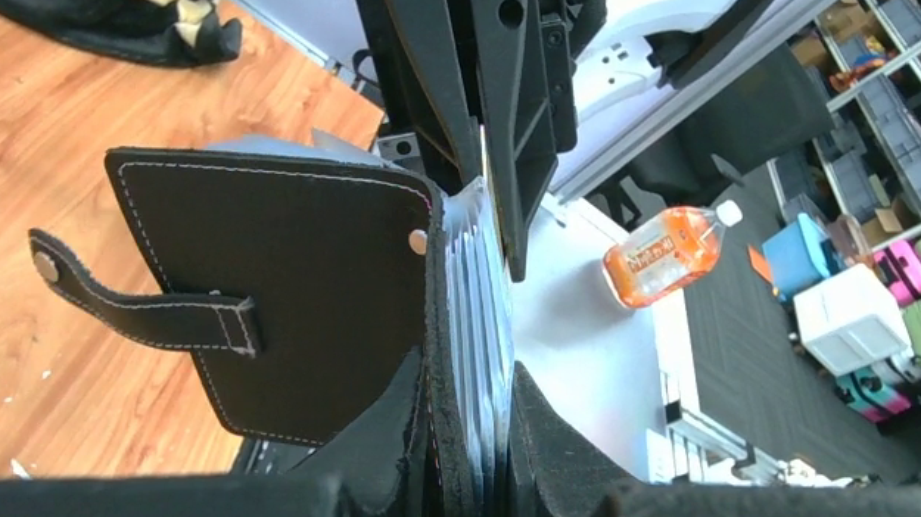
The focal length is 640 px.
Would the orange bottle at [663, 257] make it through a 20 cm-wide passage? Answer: yes
